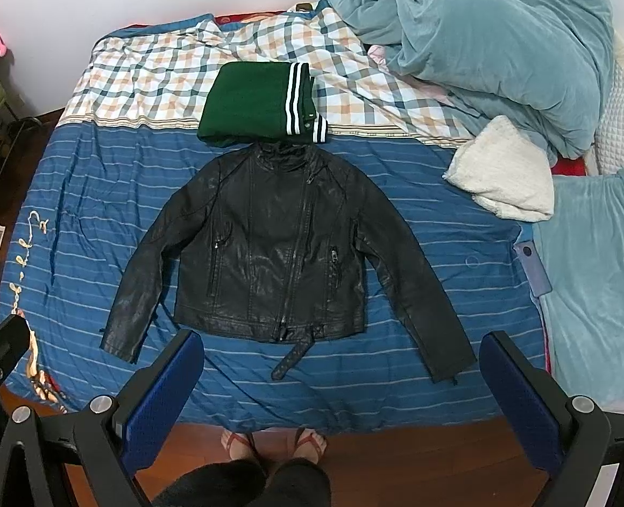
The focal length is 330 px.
### camera to the cream cloth @ (505, 174) distance pls
830 mm

### Which is at a greater distance from the camera, the surface at (623, 234) or the surface at (385, 53)?
the surface at (385, 53)

### Can you tell how far the surface at (528, 284) is from the camera?
780 mm

